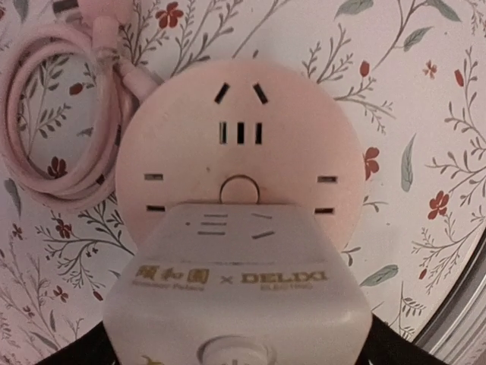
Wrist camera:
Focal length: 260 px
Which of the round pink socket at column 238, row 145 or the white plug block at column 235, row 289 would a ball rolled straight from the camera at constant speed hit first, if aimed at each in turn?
The white plug block
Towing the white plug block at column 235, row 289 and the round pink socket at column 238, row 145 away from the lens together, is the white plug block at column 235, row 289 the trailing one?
Yes
